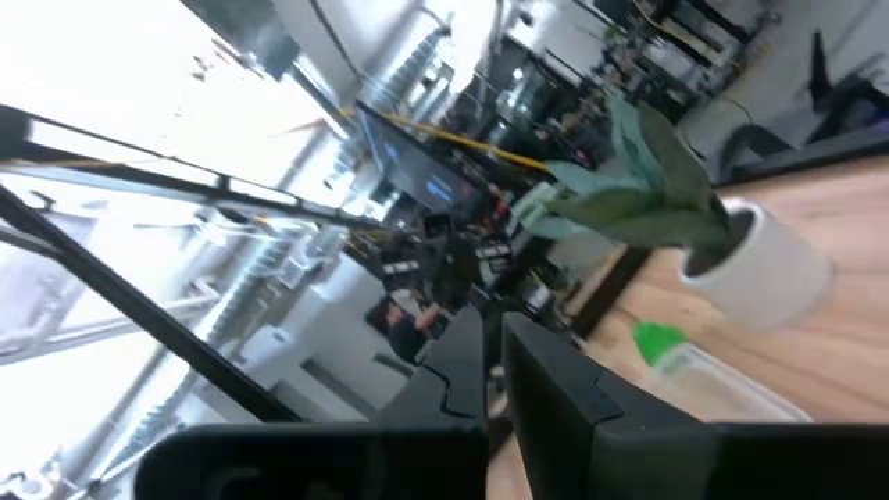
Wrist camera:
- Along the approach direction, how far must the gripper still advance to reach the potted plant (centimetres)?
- 25.0 centimeters
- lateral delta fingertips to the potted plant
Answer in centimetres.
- 24.9 centimeters right
